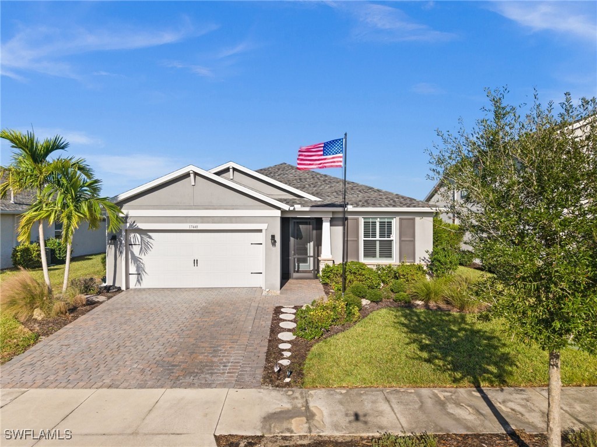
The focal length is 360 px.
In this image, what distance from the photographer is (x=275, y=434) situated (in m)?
5.10

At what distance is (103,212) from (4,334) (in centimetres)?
562

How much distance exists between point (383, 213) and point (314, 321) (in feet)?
26.2

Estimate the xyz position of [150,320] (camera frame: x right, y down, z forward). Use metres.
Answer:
(-4.29, 2.81, 10.36)

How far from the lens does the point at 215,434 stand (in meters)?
5.11

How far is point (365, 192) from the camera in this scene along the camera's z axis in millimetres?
18109

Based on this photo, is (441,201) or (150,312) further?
(150,312)

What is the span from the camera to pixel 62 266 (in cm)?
2009

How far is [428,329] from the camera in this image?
9.48 metres

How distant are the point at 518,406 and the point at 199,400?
5.35m

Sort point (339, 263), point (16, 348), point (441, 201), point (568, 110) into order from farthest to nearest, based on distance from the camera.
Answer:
point (339, 263), point (16, 348), point (441, 201), point (568, 110)

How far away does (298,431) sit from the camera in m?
5.16

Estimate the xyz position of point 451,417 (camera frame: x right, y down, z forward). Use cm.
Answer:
(238, 302, 556)

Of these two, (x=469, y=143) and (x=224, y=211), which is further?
(x=224, y=211)

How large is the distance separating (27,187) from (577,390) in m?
15.9

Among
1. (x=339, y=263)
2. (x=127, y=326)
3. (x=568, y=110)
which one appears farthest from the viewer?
(x=339, y=263)

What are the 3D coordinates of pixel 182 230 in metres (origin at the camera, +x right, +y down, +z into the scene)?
(-4.50, 0.26, 13.86)

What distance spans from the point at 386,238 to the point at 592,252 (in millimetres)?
12497

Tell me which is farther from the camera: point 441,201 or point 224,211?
point 224,211

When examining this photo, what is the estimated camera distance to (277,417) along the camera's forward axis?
5.57 meters

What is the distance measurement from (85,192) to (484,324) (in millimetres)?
13312

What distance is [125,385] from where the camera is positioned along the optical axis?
21.8ft

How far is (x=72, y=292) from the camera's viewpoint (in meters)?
11.8
